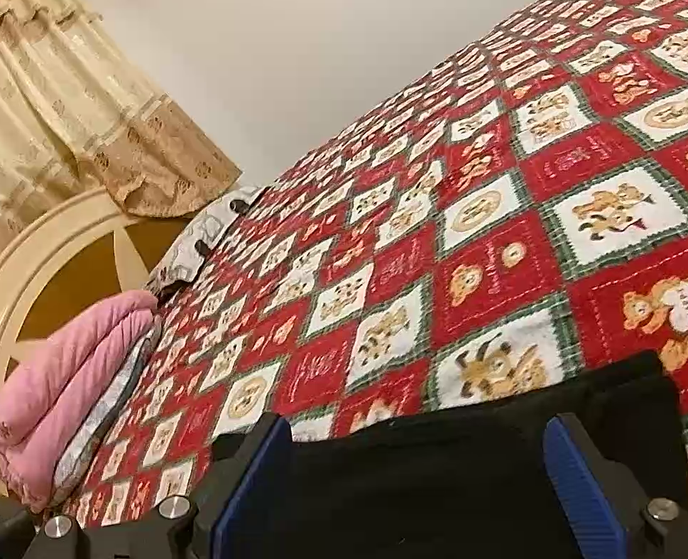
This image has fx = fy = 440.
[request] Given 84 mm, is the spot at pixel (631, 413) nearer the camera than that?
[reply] No.
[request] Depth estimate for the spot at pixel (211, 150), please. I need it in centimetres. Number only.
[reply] 207.3
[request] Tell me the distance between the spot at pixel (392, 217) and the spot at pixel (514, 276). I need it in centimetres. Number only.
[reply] 27.9
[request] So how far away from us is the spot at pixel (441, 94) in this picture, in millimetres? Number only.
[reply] 893
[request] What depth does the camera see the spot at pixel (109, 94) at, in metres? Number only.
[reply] 1.665
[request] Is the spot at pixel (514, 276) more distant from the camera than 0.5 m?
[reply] No.
